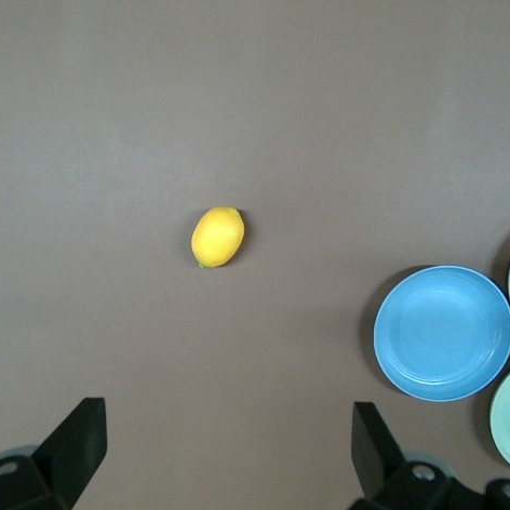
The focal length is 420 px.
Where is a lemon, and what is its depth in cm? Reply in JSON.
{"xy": [217, 235], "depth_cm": 53.7}
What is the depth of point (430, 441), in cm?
63.0
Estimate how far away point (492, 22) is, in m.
0.57
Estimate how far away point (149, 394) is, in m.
0.63
